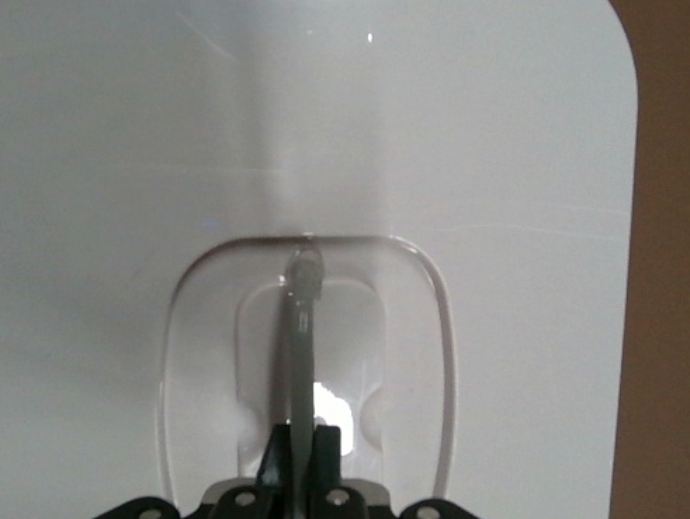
Input: From where the camera stands, is the spot at pixel column 288, row 469 or the spot at pixel column 211, row 116 closer?
Output: The spot at pixel column 288, row 469.
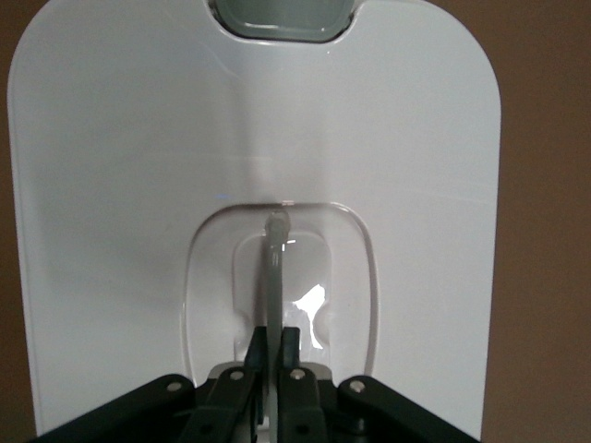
Input: From where the camera stands, is the spot at pixel column 19, row 16 or the spot at pixel column 425, row 407 closer?
Output: The spot at pixel column 19, row 16.
